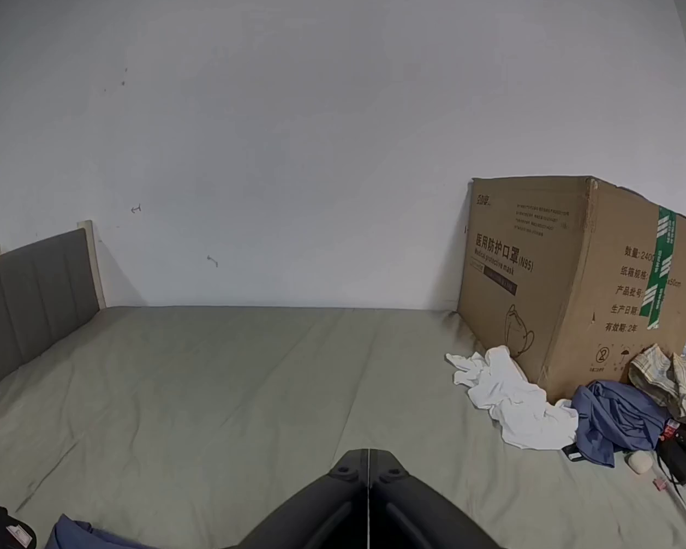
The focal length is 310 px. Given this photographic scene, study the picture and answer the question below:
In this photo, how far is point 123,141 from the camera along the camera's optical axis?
0.997m

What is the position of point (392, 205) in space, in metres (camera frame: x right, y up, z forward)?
(0.166, 0.242, 1.057)

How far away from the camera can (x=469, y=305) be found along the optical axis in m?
1.006

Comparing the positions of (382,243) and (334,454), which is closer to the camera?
(334,454)

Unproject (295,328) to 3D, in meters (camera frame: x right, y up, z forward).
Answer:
(-0.146, -0.161, 0.933)

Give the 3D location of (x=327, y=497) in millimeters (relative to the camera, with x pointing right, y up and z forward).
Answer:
(-5, -60, 69)

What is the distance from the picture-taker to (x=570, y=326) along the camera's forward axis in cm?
49.3

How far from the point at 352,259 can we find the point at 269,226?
319mm

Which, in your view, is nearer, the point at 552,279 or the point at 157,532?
the point at 157,532

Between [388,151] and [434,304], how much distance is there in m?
0.583

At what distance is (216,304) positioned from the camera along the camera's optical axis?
1155 mm

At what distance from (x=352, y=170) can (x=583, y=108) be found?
985 mm

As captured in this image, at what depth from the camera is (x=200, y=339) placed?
84.6 cm

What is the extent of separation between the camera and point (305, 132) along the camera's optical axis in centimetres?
100.0

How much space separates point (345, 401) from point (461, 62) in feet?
3.768

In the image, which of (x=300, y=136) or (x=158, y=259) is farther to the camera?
(x=158, y=259)

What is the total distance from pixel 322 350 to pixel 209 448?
1.360ft

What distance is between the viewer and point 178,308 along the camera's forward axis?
1.100 meters

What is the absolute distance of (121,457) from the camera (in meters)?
0.387

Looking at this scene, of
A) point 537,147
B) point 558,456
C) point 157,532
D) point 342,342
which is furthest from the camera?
point 537,147

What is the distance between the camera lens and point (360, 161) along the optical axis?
102.1 centimetres

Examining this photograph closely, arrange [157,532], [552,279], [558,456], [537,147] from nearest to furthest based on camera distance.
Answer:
[157,532] → [558,456] → [552,279] → [537,147]

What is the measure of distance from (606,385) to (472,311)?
51.2 centimetres
